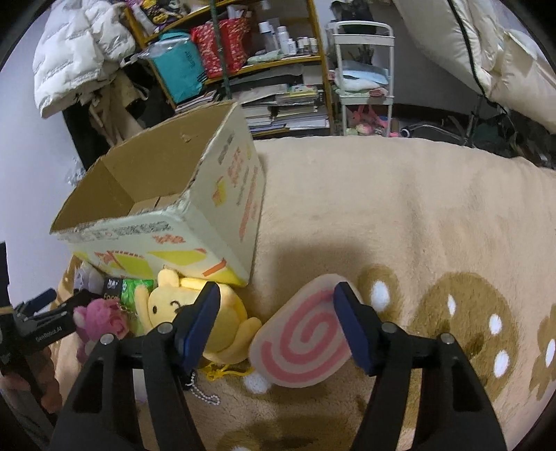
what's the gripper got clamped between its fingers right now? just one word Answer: nothing
I'm checking: the spot at pixel (x=388, y=160) further than 17 inches from the camera? (Y/N) Answer: N
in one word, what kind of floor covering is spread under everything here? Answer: rug
The pink swirl cushion at (x=306, y=343) vs the white cart at (x=365, y=76), which is nearer the lens? Answer: the pink swirl cushion
For this image, is the box at (x=166, y=207) less than 6 inches away from the camera? (Y/N) Answer: Y
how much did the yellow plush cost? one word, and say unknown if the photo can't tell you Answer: unknown
Tell me the distance between the camera and the yellow plush at (x=230, y=322). (Unit: inches) Answer: 5.8 inches
